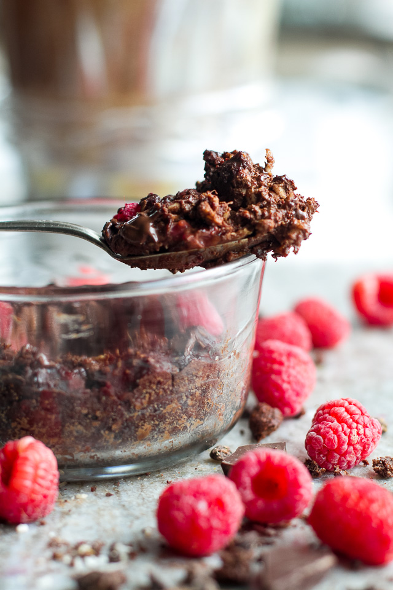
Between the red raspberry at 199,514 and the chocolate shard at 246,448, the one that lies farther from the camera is the chocolate shard.
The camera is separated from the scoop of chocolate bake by 25.0 centimetres.
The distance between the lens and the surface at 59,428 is 24.6 centimetres.
